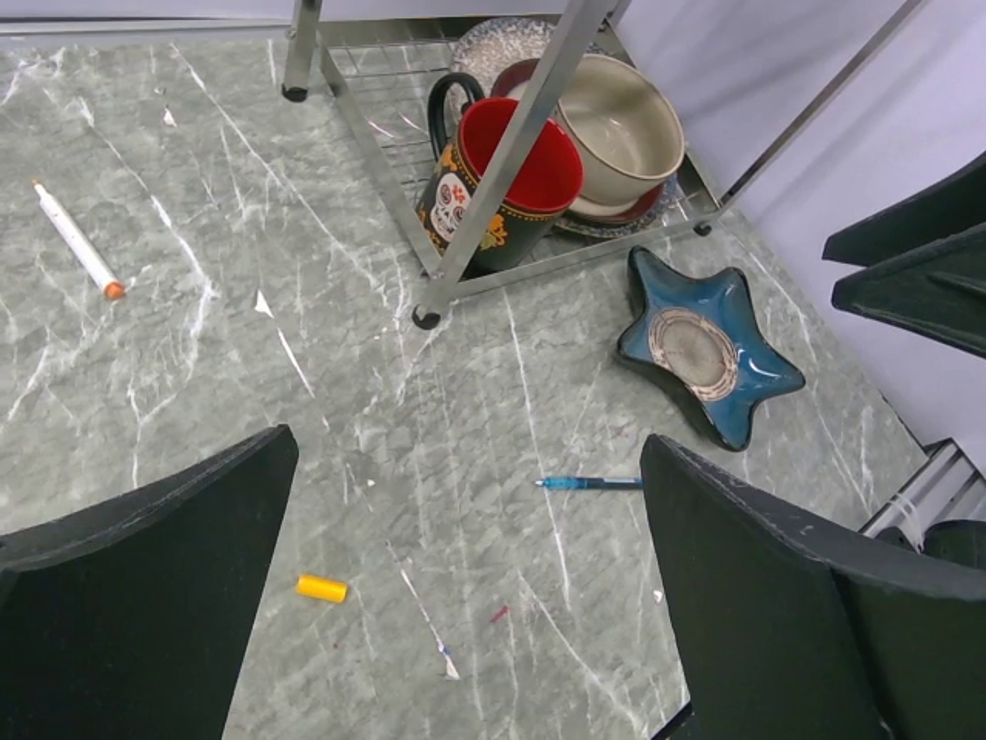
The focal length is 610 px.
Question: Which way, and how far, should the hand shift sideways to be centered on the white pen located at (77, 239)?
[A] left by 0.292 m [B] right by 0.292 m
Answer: [A]

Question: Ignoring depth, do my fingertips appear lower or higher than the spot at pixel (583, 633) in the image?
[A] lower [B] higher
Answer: [B]

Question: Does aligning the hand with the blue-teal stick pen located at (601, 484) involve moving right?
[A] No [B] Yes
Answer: [B]

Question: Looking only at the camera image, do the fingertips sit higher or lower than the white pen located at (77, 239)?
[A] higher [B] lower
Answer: [B]

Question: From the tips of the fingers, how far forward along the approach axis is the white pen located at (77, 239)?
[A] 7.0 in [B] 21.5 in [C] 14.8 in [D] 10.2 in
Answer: [D]

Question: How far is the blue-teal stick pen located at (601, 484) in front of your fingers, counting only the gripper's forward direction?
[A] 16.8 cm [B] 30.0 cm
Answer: [A]

